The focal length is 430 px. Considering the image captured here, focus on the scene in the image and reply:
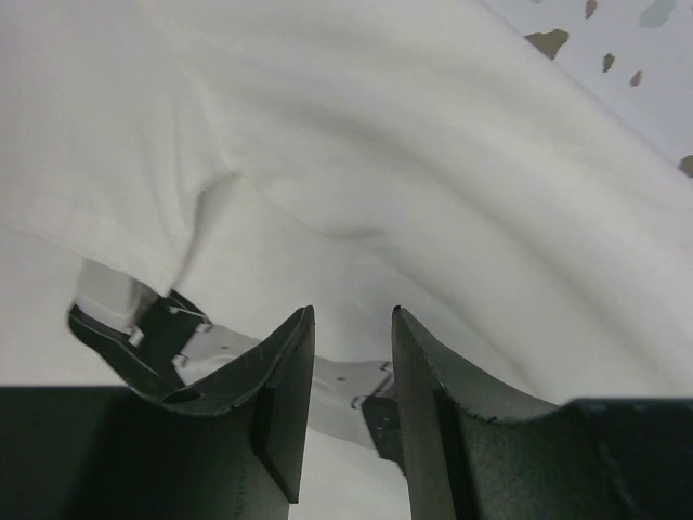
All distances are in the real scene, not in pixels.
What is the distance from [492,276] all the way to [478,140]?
56 mm

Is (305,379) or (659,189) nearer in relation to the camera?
(305,379)

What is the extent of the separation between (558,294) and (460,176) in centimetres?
6.4

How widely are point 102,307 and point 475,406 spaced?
0.204m

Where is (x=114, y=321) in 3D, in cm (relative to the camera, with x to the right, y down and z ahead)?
(-12.0, 2.7, 21.1)

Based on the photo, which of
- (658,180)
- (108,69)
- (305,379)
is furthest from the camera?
(108,69)

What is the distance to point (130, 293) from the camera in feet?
0.674

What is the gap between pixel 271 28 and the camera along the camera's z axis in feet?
0.547

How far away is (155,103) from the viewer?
181mm

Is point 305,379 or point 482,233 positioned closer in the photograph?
point 305,379

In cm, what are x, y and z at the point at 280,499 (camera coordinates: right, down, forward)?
(-1.5, 4.7, 8.5)

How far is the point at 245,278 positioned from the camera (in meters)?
0.194

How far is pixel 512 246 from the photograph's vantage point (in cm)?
17.4

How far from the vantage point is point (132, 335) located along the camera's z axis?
21.1 cm

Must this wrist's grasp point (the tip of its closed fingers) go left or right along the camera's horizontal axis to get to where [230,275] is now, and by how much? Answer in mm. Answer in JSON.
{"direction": "left", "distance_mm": 56}

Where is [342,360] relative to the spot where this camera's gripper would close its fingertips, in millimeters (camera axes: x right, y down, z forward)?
(-4, 25, 47)

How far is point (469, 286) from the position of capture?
0.591 ft

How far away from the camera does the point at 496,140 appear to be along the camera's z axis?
6.49 inches

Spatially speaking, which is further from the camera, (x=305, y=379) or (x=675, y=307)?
(x=675, y=307)

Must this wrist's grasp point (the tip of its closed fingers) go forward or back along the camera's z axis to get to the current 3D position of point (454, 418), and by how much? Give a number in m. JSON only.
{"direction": "back", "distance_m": 0.091}

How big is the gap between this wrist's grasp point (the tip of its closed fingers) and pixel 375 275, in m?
0.039

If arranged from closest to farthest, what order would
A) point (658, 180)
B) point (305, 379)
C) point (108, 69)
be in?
1. point (305, 379)
2. point (658, 180)
3. point (108, 69)

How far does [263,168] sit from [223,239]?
0.037 metres

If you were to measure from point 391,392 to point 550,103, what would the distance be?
13.8 centimetres

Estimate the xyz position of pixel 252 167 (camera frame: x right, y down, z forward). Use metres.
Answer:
(-0.044, -0.042, 0.181)

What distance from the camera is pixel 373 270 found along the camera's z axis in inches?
7.26

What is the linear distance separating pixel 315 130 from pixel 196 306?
99mm
